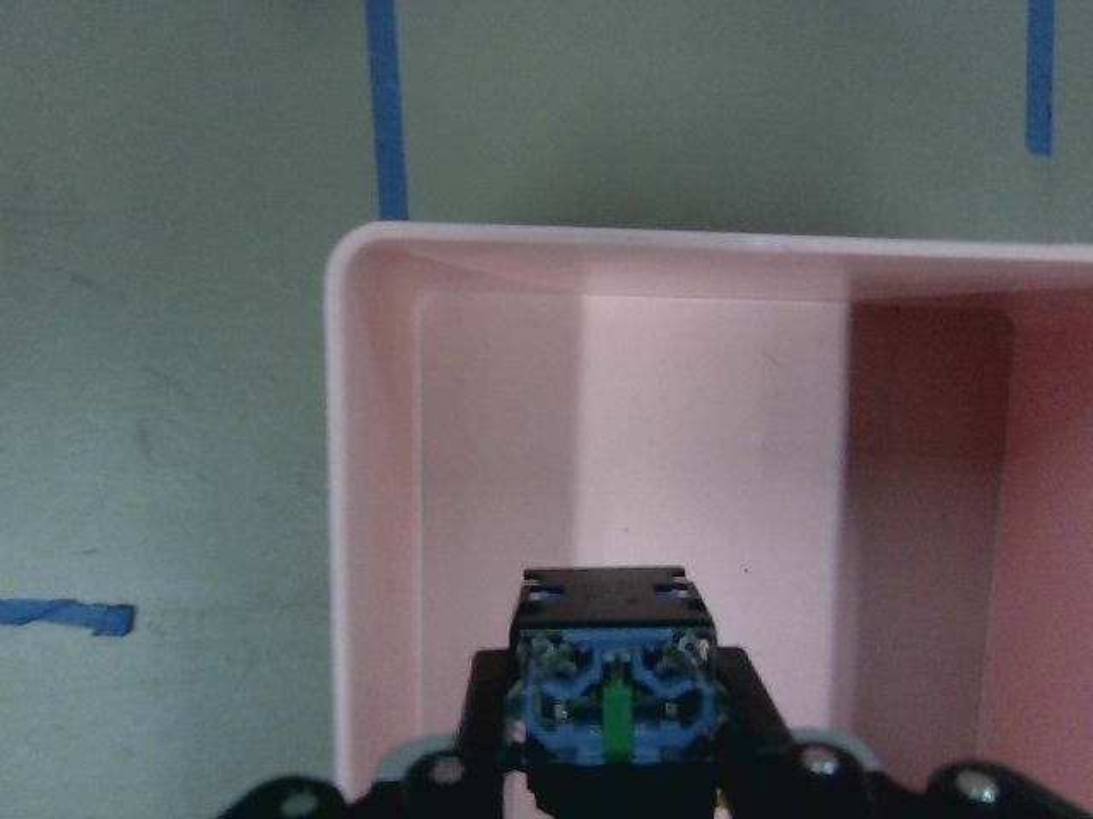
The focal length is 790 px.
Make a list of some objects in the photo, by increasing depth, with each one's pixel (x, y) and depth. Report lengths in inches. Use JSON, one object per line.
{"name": "blue tape strip", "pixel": [379, 77], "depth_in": 10.6}
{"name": "blue tape strip", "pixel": [1040, 46], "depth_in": 11.1}
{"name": "blue tape strip", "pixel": [103, 620], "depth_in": 11.3}
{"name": "pink plastic bin", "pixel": [870, 461], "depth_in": 11.5}

